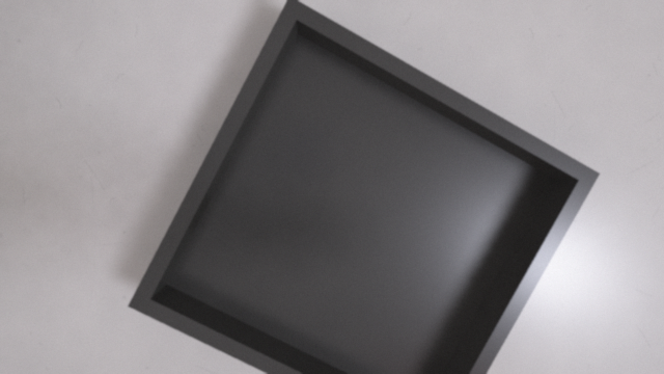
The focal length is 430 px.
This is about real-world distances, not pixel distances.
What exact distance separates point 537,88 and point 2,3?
0.252 m

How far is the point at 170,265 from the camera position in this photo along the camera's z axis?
0.189 meters

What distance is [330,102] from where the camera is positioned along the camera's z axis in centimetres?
20.2

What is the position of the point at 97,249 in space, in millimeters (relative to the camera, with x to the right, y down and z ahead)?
(-112, 30, 204)

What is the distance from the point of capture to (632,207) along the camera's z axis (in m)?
0.218

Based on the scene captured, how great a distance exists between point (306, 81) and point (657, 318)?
0.711 ft

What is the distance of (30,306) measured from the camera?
0.671 ft

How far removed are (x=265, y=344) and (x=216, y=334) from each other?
24 mm

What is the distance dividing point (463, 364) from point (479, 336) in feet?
0.051

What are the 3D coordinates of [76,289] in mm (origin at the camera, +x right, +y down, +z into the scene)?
(-122, 49, 205)

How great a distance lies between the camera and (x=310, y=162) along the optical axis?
204 millimetres

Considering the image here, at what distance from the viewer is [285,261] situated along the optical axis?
20.7 centimetres

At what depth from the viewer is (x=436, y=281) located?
212 millimetres

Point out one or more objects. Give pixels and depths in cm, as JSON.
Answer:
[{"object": "tray", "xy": [359, 217], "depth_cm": 20.7}]

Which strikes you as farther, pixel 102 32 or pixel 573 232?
pixel 573 232

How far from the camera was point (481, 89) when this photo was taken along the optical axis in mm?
209
